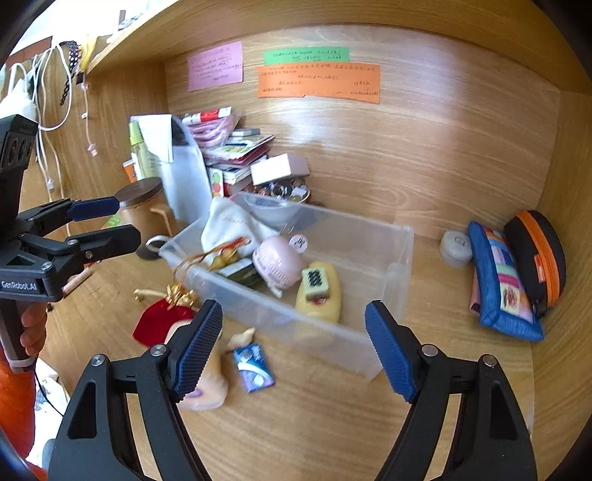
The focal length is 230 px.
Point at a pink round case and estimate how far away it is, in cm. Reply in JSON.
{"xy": [277, 261], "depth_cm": 24.1}
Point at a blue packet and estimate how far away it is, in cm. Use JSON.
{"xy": [253, 366], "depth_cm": 19.6}
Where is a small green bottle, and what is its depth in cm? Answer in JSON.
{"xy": [240, 272], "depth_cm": 24.1}
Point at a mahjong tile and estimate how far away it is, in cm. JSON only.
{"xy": [314, 279], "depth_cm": 23.3}
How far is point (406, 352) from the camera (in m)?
0.069
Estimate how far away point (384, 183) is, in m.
0.346
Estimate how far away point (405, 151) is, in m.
0.301
